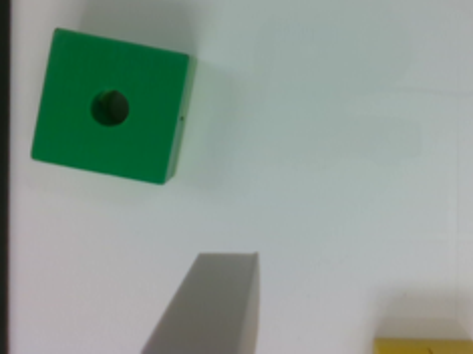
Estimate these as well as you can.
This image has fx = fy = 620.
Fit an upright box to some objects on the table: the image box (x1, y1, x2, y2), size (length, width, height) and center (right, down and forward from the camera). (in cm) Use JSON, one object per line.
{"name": "green block", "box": [32, 28, 195, 183], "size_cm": [6.2, 5.9, 2.9], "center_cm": [-5.3, -3.3, 29.1]}

